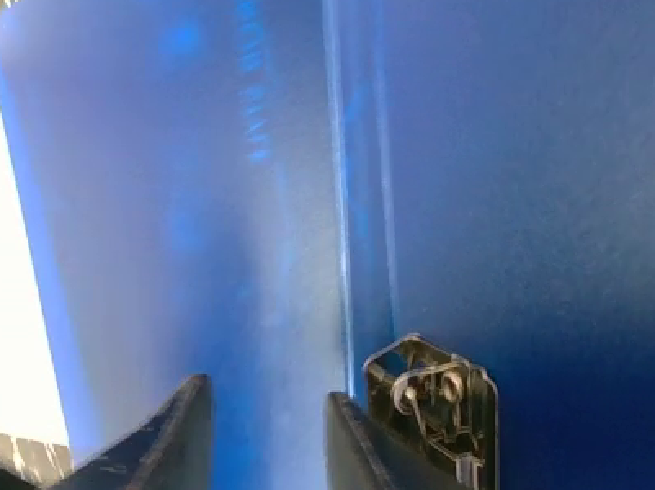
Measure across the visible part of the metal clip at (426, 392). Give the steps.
Physical span ≈ 3.4 cm
Endpoints: (378, 355), (499, 449)
Span in the image = √((499 − 378)² + (449 − 355)²) = 153 px
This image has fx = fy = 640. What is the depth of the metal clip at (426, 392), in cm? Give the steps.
Distance from the camera = focal length × physical span / span in the image = 640 × 3.4 / 153 = 14.2 cm
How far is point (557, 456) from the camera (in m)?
0.118
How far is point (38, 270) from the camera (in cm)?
33.4
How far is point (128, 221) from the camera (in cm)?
23.8
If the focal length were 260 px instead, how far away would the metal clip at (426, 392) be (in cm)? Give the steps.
Distance from the camera = focal length × physical span / span in the image = 260 × 3.4 / 153 = 5.8 cm
